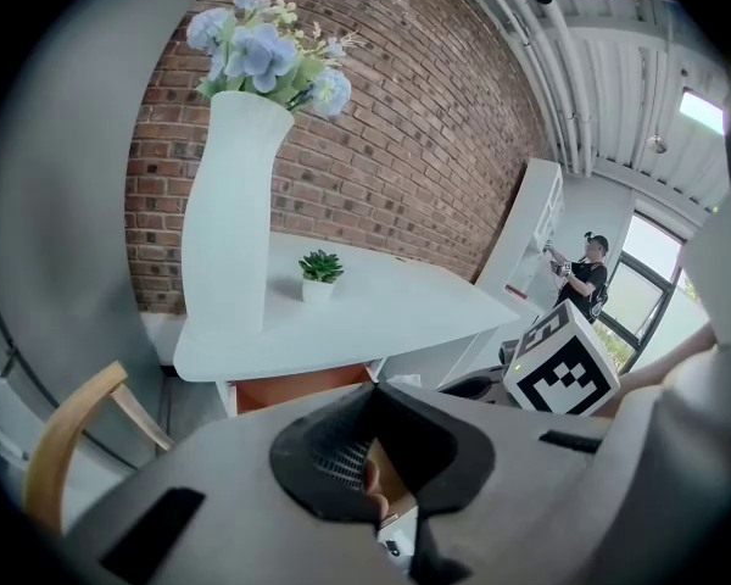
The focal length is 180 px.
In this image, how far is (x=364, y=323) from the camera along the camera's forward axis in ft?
1.024

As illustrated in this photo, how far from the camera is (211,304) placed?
5.92 inches

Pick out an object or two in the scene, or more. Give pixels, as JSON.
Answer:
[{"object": "person", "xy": [580, 274]}]

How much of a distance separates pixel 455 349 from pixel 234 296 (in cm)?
84.6

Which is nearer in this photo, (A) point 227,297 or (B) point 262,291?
(A) point 227,297

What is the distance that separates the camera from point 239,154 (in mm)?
111

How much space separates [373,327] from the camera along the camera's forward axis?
12.22 inches

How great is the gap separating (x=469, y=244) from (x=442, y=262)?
304 millimetres

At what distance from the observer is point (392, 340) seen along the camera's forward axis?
0.293m

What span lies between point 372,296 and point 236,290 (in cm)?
29.1

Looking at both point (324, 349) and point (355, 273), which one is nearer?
point (324, 349)

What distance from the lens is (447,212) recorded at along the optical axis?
1002 millimetres

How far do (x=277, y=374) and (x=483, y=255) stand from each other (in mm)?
1764

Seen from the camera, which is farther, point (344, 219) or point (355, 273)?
point (344, 219)

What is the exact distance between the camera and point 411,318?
0.386m

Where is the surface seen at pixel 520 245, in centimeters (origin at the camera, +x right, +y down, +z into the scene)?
(123.4, -37.9, 117.8)

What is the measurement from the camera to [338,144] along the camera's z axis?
0.575 m

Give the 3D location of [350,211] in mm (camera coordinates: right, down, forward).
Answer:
(-66, -344, 744)
